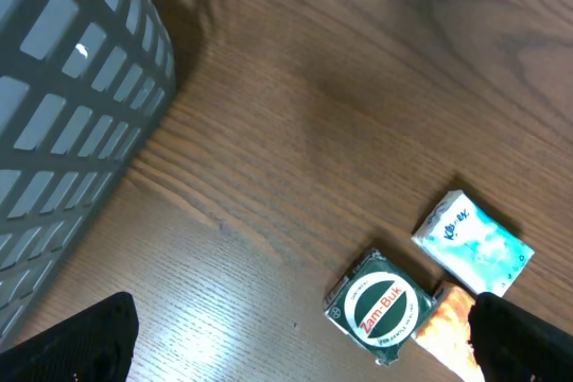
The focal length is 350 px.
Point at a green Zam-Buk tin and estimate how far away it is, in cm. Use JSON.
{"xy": [377, 304], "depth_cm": 26.1}
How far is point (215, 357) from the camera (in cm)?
28.2
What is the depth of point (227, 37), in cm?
28.9
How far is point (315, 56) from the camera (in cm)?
29.0
